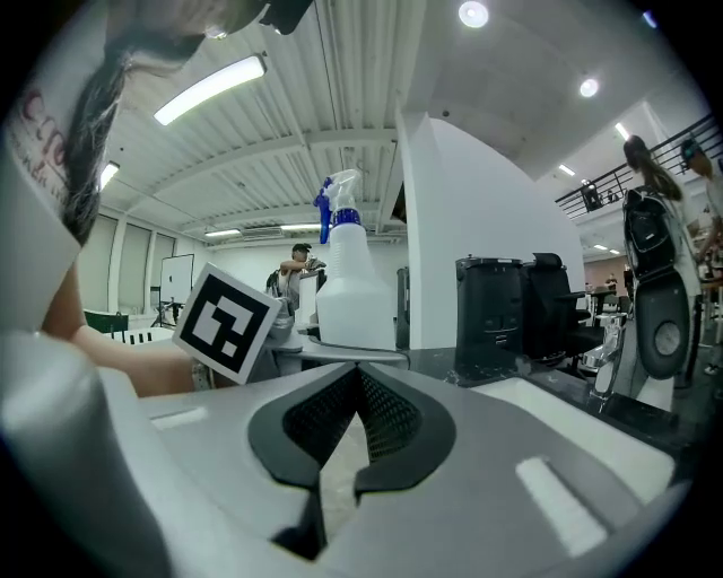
the surface at (498, 385) distance from viewpoint ... 0.32 m
farther-by the surface at (263, 233) vs the surface at (247, 192) ... 1.29 m
lens-to-surface at (318, 177) distance ... 2.32 m
the surface at (263, 233) to the surface at (262, 314) dist ... 4.66 m
